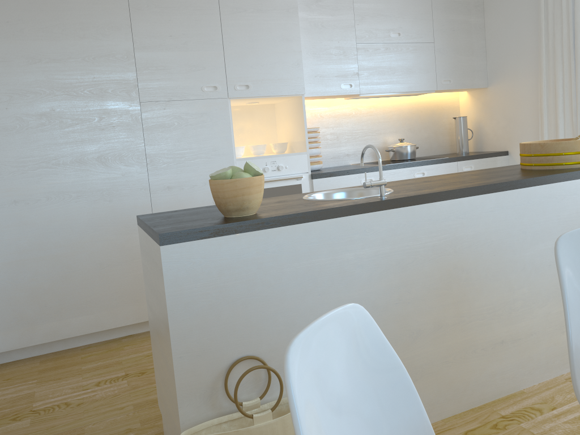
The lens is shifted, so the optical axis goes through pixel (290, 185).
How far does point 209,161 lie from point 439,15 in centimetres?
251

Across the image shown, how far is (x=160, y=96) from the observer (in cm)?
333

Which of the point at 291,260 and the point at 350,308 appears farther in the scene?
the point at 291,260

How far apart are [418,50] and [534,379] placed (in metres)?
2.94

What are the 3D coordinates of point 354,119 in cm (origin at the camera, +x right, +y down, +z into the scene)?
(60, -61, 460)

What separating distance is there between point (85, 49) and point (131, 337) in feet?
6.21

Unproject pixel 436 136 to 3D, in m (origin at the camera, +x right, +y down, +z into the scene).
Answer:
(1.46, -0.49, 4.99)

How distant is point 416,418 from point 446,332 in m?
1.19

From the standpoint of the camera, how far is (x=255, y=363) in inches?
68.6

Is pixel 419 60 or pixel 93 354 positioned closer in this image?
pixel 93 354

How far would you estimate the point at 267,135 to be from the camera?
14.0 feet

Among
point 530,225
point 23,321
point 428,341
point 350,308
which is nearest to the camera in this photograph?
point 350,308

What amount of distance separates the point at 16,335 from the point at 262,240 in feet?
7.13

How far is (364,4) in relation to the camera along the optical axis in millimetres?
4143

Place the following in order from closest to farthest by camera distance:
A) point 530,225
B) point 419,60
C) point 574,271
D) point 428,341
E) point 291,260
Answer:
point 574,271 < point 291,260 < point 428,341 < point 530,225 < point 419,60

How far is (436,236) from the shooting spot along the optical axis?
80.0 inches

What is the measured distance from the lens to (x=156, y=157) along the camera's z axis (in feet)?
10.9

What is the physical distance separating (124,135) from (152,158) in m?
0.23

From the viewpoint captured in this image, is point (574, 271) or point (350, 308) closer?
point (350, 308)

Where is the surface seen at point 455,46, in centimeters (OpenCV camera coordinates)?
(150, -126, 454)

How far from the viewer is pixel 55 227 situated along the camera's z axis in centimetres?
311

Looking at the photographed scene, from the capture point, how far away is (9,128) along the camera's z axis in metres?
2.99

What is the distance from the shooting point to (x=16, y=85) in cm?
299
